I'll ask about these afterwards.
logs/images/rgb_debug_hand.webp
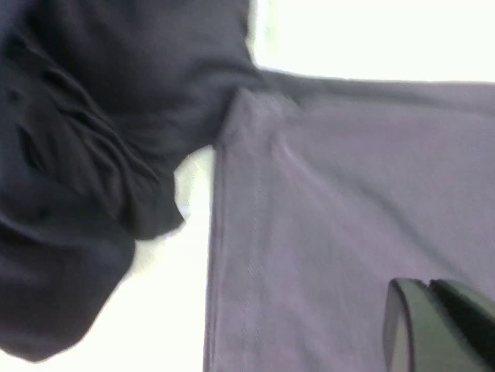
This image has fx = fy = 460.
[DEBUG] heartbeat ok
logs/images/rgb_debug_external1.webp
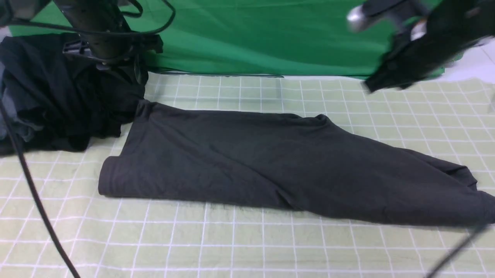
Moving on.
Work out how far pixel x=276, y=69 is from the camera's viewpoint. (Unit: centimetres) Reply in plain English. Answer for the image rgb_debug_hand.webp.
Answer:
That's 23.8 cm.
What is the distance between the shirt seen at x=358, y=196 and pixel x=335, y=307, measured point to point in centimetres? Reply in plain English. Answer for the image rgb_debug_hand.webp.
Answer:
Approximately 6.3 cm.
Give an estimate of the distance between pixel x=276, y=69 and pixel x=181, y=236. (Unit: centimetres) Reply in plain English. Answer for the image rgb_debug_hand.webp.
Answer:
That's roughly 9.9 cm.
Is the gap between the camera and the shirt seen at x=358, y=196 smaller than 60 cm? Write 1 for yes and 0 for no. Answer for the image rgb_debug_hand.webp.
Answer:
1
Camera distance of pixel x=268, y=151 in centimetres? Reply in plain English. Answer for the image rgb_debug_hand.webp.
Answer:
Approximately 23.9 cm.
